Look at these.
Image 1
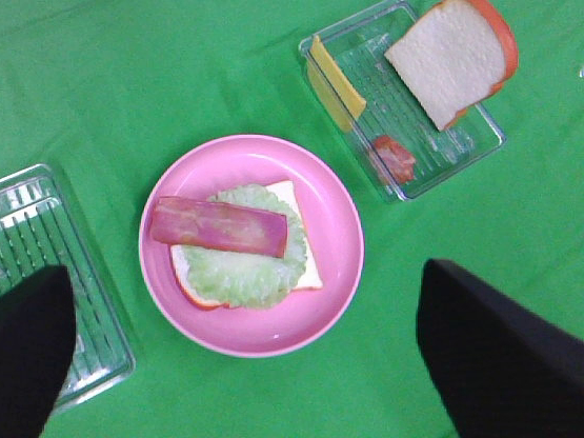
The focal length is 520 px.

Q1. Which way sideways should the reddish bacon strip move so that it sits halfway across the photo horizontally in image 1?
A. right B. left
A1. A

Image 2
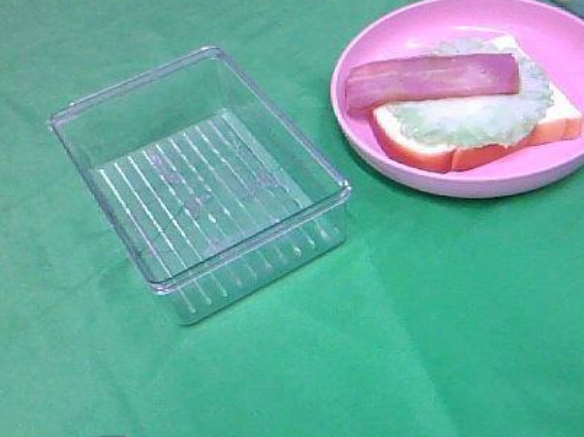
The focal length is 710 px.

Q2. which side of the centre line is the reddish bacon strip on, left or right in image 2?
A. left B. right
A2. B

